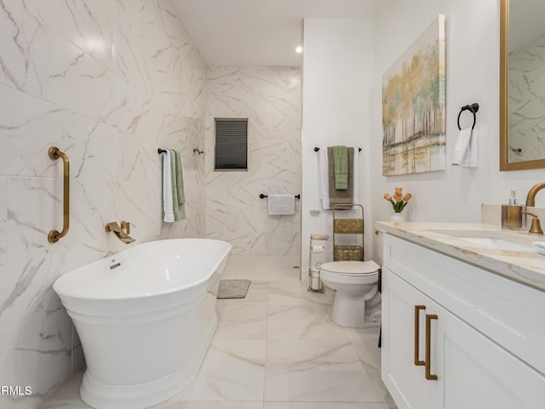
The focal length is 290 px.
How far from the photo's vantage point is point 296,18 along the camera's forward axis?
10.3 feet

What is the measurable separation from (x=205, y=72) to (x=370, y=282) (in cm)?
373

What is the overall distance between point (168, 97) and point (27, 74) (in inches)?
65.3

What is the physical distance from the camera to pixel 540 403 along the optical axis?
1.87ft

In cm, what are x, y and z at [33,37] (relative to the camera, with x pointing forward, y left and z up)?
(128, 108, 75)

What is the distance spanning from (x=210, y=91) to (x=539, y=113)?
4001 millimetres

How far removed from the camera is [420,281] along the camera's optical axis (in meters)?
1.06

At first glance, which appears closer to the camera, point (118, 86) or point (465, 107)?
point (465, 107)

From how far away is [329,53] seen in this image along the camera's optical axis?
3.11 m

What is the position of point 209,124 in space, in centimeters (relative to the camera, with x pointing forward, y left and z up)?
(436, 96, 123)

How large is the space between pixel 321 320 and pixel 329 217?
1190 millimetres

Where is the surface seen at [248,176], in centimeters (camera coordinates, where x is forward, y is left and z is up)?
(439, 37, 43)

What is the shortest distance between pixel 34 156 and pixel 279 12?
9.03 ft

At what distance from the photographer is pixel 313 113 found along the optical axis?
3.13 m

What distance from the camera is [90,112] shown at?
169 centimetres

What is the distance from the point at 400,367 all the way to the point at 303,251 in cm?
202

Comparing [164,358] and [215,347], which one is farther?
[215,347]

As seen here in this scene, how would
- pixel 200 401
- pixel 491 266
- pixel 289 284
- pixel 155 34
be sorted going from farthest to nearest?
pixel 289 284 > pixel 155 34 > pixel 200 401 > pixel 491 266

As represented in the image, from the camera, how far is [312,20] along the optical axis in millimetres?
3119

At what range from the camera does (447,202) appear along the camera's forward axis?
1833mm

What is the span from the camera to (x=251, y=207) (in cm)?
439

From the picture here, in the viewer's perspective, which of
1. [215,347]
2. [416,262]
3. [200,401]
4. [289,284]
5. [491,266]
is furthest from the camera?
[289,284]

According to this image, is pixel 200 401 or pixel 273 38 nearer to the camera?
pixel 200 401
